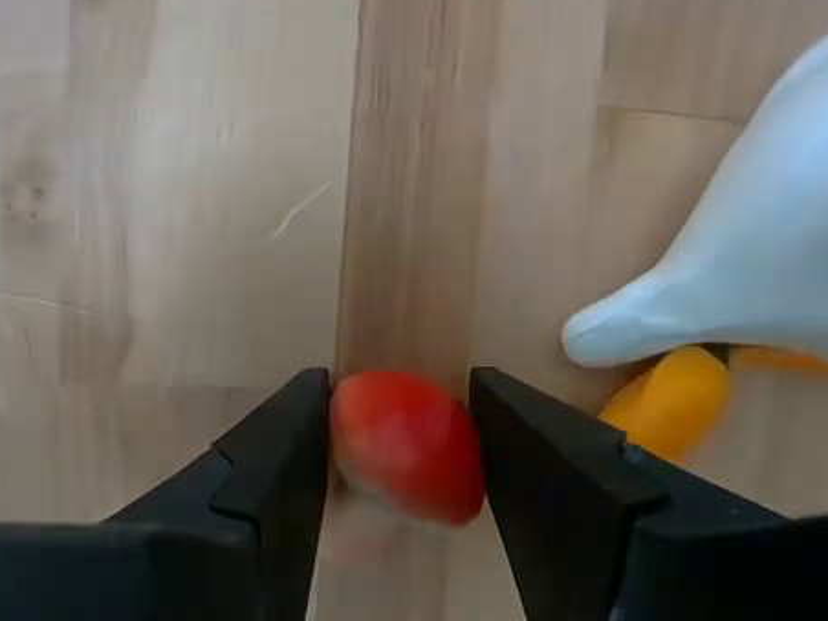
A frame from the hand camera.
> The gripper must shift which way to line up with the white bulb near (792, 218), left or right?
right
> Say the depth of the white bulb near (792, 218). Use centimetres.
8.3
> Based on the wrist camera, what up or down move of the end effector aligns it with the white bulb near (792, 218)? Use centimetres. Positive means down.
-3.7
